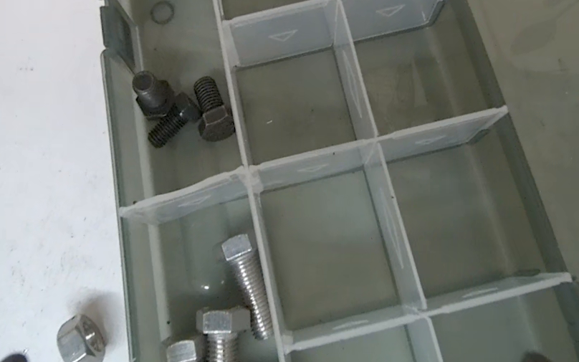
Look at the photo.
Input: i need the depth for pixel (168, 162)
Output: About 282 mm.
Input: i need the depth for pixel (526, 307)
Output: About 265 mm.
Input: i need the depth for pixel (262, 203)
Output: About 278 mm.
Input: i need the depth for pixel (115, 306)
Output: About 272 mm.
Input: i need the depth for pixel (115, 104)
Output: About 244 mm.
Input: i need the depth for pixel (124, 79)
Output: About 262 mm.
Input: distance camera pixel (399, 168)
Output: About 280 mm.
